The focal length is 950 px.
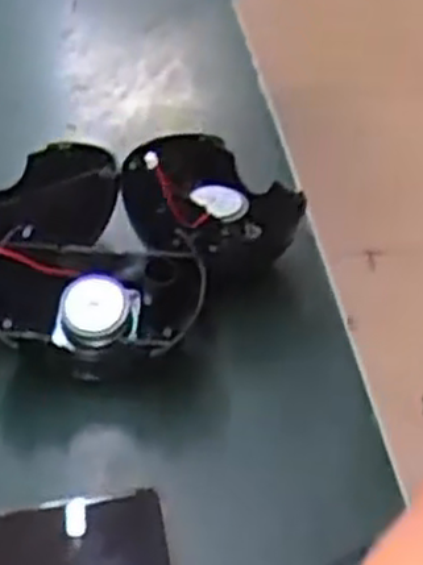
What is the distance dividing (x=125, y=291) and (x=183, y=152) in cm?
13.2

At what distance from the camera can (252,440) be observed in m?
0.611

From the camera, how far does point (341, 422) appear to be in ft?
2.041

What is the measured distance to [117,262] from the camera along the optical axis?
627mm

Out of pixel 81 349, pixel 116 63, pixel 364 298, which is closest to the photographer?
pixel 81 349

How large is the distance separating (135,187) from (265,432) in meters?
0.189

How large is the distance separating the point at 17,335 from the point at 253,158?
0.373m

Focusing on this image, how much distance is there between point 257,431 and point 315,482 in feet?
0.160

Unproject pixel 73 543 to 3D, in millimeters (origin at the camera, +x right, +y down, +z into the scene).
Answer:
(-76, 144, 541)

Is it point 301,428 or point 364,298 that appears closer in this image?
point 301,428

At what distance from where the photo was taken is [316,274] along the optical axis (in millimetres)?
664

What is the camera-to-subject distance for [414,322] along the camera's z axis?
1.778m

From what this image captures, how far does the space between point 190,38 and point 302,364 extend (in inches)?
14.63

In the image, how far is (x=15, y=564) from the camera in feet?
1.748

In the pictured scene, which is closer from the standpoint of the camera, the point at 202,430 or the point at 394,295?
the point at 202,430

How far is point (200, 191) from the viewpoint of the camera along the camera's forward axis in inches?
26.40

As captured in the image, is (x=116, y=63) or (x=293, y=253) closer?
(x=293, y=253)

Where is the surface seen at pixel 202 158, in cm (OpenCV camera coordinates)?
(-0.7, -9.3, 70.6)

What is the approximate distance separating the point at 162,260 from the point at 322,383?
0.136 meters

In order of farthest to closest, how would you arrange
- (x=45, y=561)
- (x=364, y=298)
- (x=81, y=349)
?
(x=364, y=298)
(x=81, y=349)
(x=45, y=561)

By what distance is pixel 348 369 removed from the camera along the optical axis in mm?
645

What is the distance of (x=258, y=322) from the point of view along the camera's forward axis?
25.56 inches

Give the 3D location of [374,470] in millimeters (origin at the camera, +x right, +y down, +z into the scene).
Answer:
(101, 116, 602)
